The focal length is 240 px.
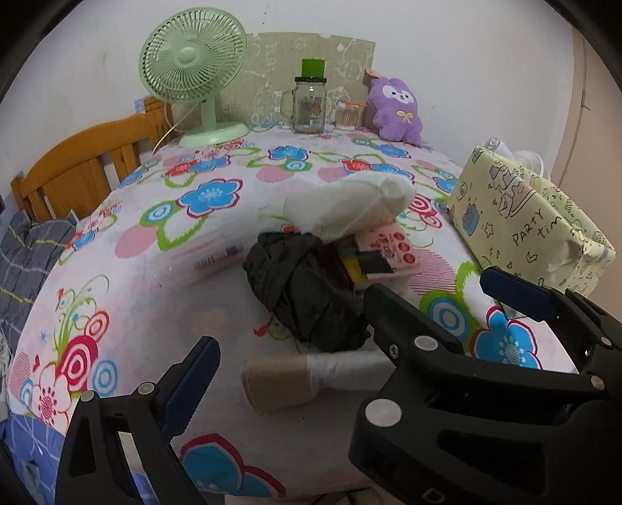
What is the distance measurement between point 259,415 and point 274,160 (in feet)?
1.143

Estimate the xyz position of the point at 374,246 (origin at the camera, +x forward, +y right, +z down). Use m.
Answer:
(0.155, 0.041, -0.016)

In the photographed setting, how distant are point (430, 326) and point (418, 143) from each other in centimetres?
60.1

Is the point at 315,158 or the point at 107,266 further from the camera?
the point at 315,158

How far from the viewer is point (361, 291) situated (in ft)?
0.496

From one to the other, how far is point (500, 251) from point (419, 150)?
425 mm

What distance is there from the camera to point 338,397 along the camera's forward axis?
11.7cm

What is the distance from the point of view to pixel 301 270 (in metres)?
0.130

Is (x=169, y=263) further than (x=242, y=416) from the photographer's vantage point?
Yes

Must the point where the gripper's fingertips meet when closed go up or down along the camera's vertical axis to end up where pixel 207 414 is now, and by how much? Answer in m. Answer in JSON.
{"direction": "down", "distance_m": 0.043}

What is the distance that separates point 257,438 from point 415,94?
0.828 m

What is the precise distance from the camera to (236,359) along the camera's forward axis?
0.130 m

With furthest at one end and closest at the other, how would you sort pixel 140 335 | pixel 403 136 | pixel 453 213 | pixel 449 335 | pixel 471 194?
pixel 403 136
pixel 453 213
pixel 471 194
pixel 140 335
pixel 449 335

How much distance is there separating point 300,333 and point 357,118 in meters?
0.602

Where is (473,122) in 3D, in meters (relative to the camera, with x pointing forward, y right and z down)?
(0.584, 0.567, -0.529)

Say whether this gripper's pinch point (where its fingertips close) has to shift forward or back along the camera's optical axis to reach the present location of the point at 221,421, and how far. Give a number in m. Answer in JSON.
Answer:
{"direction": "back", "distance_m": 0.028}

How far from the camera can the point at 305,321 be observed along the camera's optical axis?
0.128m

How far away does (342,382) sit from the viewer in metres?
0.105

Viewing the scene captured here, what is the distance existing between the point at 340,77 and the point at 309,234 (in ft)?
2.034

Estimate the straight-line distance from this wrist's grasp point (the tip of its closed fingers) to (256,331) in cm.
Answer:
3.8

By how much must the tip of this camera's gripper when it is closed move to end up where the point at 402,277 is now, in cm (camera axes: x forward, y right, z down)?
(1.5, 5.7, -3.1)

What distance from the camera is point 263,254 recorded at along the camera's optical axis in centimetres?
15.1

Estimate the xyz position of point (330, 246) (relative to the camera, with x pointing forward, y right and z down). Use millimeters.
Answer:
(172, 12, -18)

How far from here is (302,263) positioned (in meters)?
0.132

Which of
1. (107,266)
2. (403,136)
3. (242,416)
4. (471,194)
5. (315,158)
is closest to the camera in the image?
(242,416)

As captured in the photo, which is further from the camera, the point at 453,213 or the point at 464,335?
the point at 453,213

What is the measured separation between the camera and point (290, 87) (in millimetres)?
502
